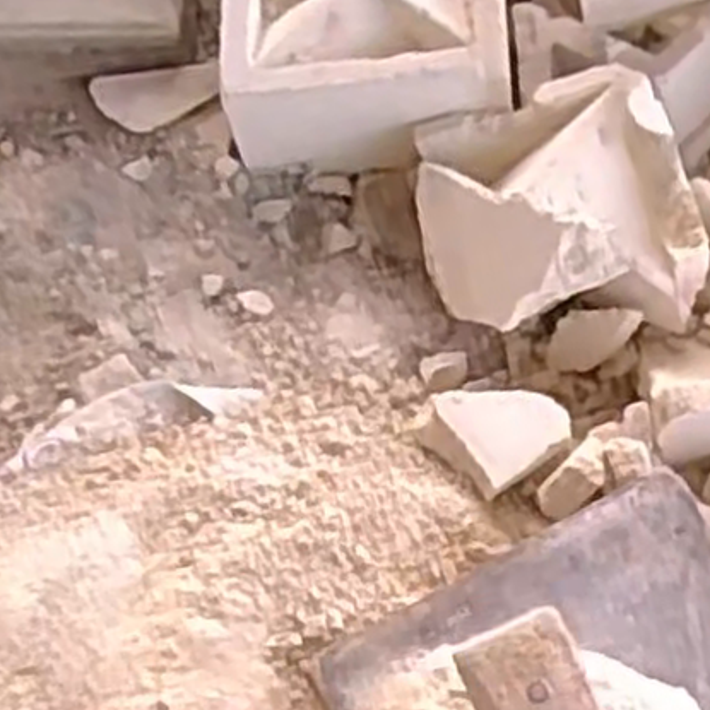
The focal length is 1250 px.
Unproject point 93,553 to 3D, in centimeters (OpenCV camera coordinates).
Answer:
(-14.7, 11.2, 71.0)

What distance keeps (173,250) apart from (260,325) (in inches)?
3.79

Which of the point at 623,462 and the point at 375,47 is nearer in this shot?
the point at 623,462

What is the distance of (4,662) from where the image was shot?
0.659m

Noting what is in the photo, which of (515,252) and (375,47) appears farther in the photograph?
(375,47)

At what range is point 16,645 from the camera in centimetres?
66.4

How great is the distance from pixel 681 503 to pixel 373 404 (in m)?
0.213

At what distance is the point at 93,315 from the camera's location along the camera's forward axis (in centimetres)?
87.6

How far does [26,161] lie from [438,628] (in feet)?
1.641

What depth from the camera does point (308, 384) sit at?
2.732 feet

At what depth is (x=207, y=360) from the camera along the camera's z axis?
85.3 cm

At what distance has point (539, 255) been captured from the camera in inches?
31.81

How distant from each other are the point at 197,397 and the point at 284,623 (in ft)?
0.615

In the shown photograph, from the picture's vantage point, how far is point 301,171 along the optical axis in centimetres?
94.3

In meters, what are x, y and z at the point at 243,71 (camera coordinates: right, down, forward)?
(-0.074, -0.191, 0.893)

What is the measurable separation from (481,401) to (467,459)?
0.037 meters

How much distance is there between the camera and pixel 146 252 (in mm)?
918

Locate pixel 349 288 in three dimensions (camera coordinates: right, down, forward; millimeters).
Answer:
(-3, -45, 883)

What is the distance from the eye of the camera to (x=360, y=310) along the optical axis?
86.9 cm

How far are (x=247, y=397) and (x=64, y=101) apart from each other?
0.314 m
